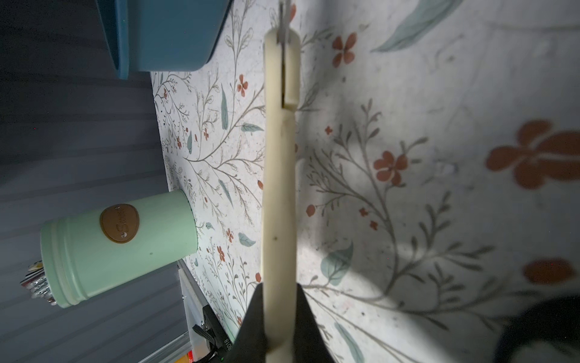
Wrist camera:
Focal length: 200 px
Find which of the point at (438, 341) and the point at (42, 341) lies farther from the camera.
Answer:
point at (42, 341)
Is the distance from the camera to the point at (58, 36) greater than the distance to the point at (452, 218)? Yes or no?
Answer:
yes
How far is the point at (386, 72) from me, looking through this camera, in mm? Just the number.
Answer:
75
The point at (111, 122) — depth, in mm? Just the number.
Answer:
377
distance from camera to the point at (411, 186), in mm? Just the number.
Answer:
75
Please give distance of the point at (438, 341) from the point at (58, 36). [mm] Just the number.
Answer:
537
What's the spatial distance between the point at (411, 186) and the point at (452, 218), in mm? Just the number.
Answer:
15
